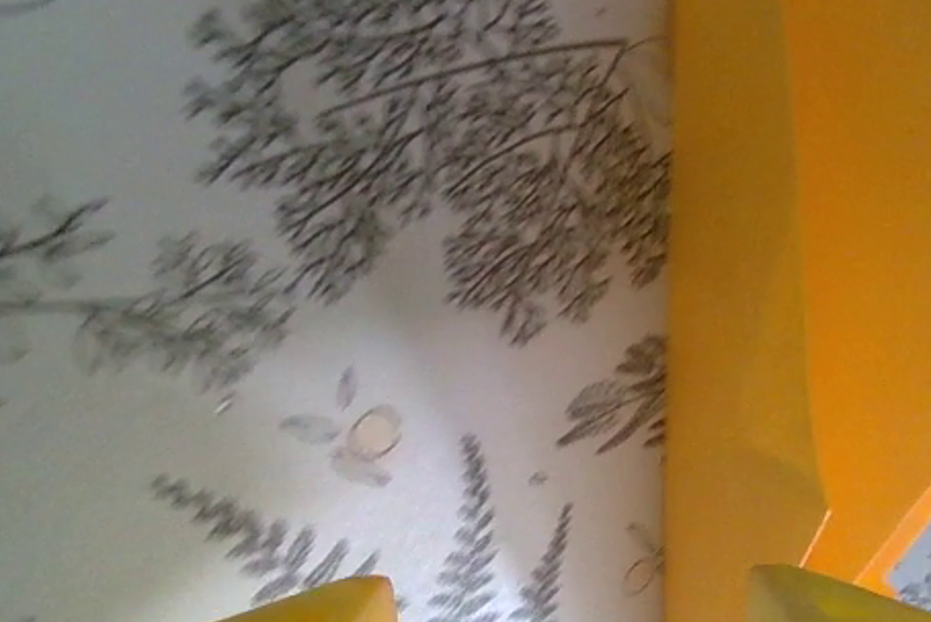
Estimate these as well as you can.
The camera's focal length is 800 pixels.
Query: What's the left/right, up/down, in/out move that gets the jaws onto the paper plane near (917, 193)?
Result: 4.8 cm right; 3.9 cm up; 3.8 cm forward
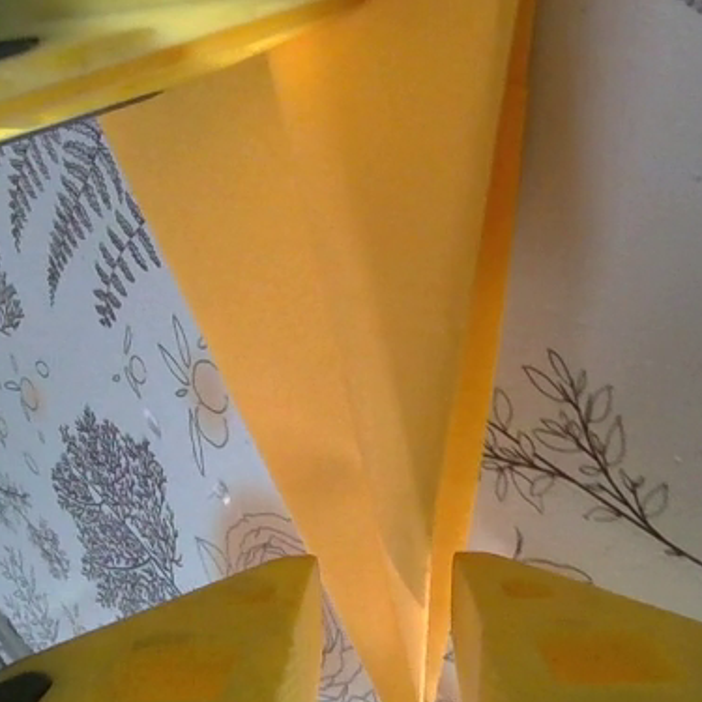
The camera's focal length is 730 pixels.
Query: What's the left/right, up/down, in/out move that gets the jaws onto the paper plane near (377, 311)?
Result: 0.1 cm left; 3.2 cm up; 1.6 cm forward
